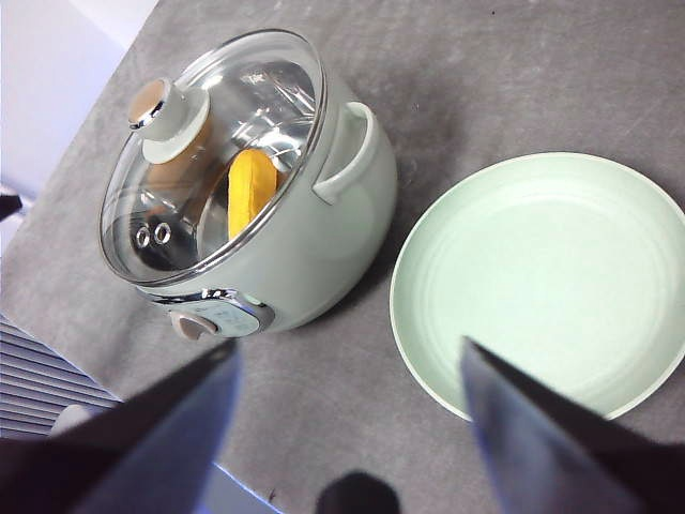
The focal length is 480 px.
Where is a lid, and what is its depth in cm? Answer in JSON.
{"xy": [253, 93], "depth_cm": 44.8}
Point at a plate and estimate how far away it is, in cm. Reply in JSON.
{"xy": [546, 259], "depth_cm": 34.4}
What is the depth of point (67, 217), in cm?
81.0
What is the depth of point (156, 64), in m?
0.887
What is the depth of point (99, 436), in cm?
6.5
